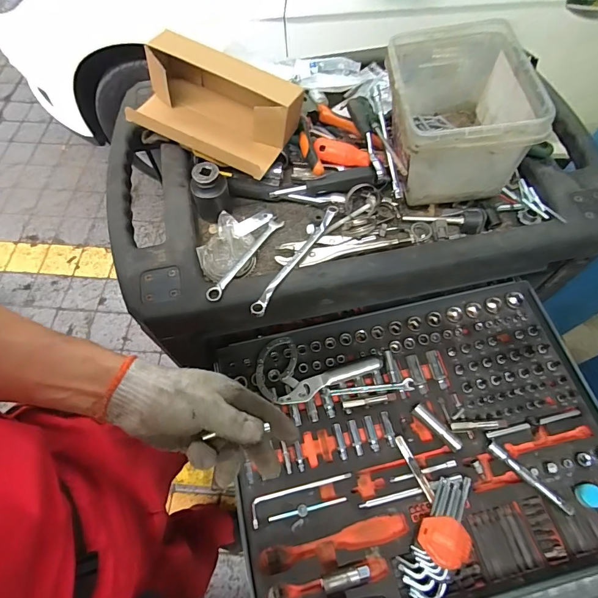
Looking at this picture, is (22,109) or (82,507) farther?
(22,109)

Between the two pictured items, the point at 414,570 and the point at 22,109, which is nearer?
the point at 414,570

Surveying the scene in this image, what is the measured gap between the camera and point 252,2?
1010 millimetres

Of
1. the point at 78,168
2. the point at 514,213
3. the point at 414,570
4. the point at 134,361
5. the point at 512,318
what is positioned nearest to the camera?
the point at 134,361

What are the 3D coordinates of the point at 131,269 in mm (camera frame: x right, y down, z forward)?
(-212, -38, 486)

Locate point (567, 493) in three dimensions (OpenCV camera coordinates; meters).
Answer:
(0.355, 0.257, 0.506)

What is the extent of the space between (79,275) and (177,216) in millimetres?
1240

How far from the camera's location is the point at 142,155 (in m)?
1.632

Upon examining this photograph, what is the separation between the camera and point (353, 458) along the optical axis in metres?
0.548

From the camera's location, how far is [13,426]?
0.348 m

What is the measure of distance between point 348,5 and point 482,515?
1141 mm

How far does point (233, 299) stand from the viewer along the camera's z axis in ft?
1.544

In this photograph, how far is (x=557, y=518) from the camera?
0.496 meters

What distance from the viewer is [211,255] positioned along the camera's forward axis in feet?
1.689

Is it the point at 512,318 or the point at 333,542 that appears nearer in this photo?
the point at 333,542

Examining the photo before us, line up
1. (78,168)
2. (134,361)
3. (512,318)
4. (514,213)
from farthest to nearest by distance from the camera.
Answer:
(78,168) → (512,318) → (514,213) → (134,361)

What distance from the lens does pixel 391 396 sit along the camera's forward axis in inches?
22.42

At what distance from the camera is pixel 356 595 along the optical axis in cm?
47.6

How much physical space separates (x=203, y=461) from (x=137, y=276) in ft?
0.819

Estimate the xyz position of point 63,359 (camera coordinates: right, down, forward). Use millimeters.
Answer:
(-215, 56, 351)

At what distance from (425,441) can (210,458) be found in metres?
0.334

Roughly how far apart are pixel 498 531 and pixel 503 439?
0.377ft

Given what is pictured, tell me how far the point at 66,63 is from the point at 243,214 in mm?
1302
